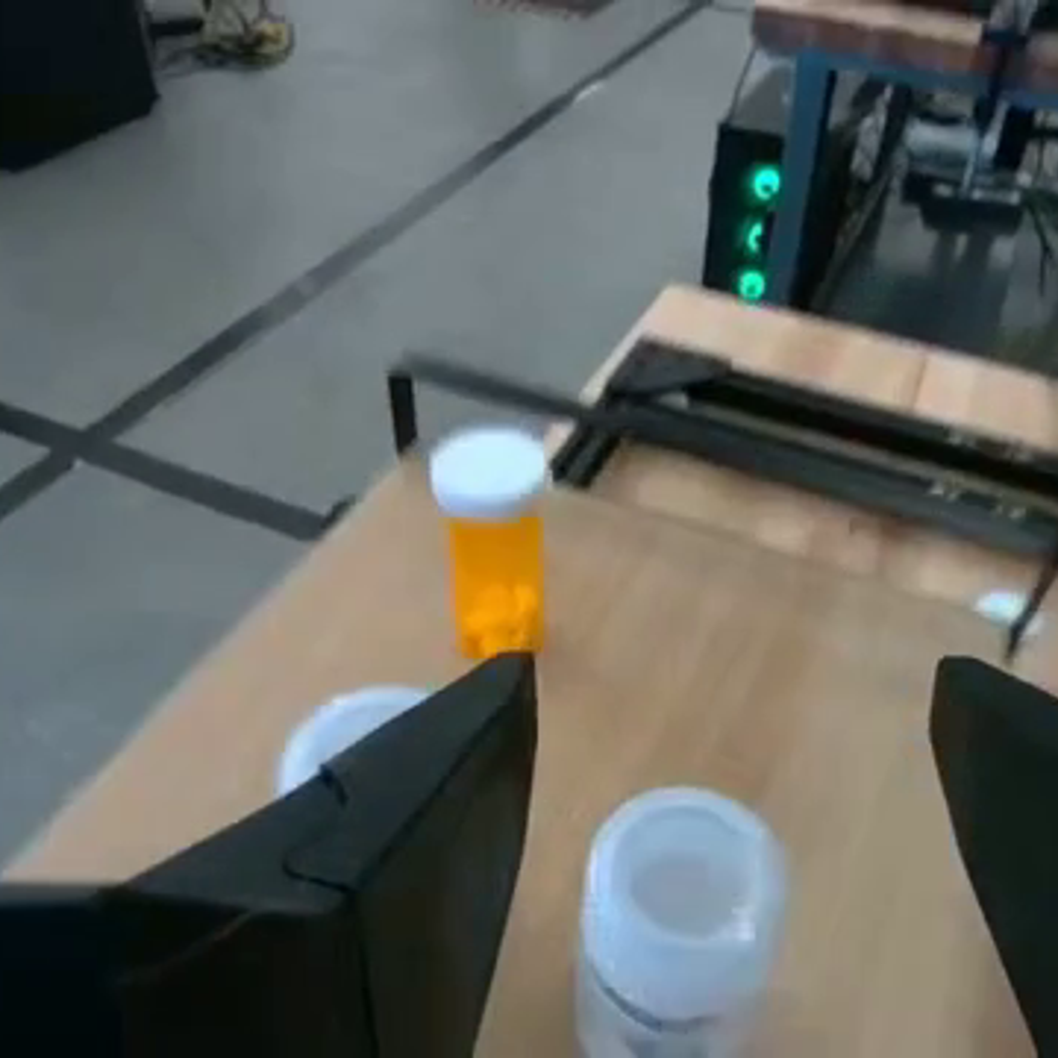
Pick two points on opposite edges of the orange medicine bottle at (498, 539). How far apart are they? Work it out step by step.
Physical size ~ 2.3 cm
Edges: (450, 547), (543, 532)
Apparent size = sqrt((543 - 450)**2 + (547 - 532)**2) = 94 px
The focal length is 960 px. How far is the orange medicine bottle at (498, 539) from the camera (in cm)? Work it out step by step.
Distance = focal length * physical size / apparent size = 960 * 2.3 / 94 = 23.5 cm
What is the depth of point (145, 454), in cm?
167.2
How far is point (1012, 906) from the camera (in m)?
0.09
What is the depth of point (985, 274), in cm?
230.7
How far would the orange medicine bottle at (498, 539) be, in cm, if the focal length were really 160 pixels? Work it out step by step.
Distance = focal length * physical size / apparent size = 160 * 2.3 / 94 = 3.9 cm
